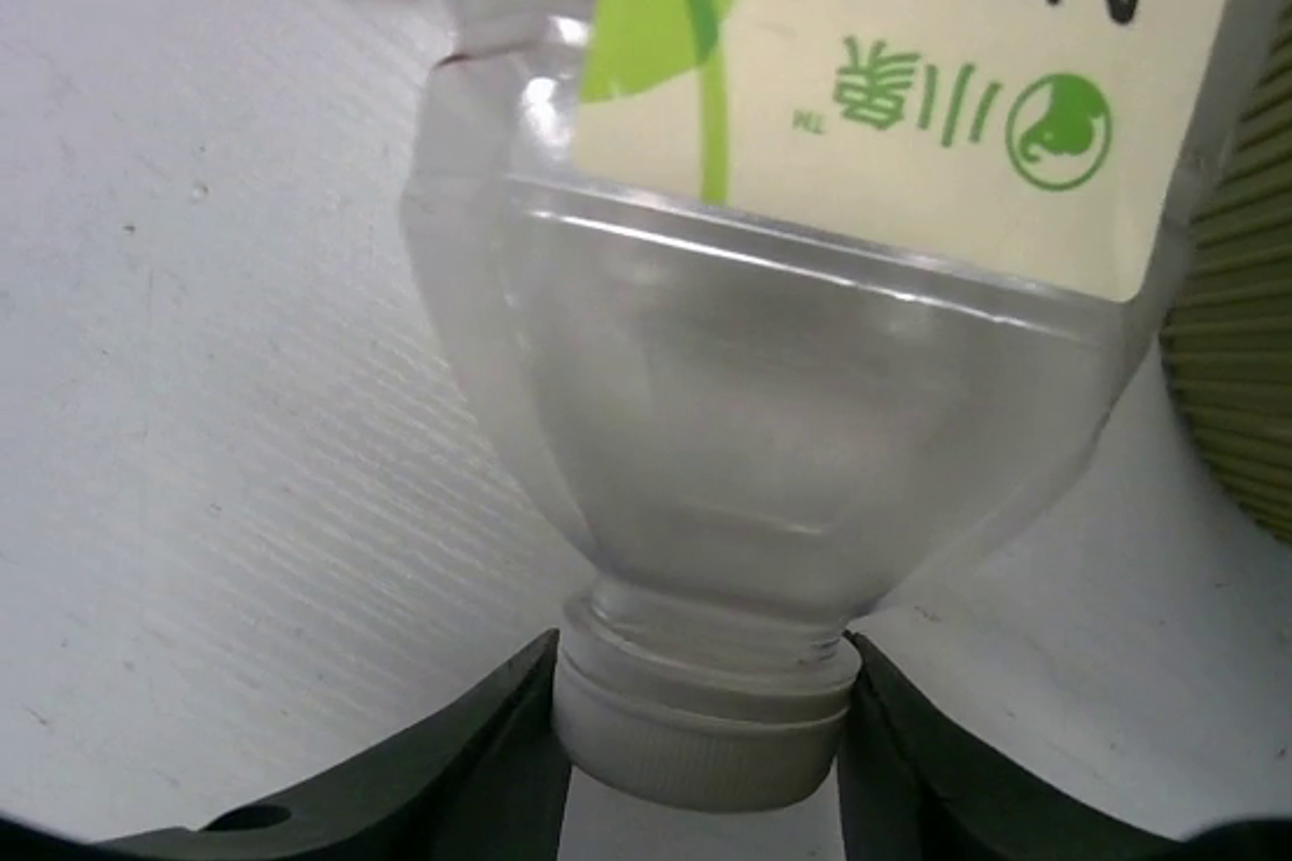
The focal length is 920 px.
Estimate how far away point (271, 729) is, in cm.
16.3
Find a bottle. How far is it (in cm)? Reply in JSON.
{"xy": [759, 411], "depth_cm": 8.8}
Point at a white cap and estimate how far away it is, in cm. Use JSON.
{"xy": [677, 733], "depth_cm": 11.0}
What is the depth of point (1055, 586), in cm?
16.8
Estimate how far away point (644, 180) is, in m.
0.077
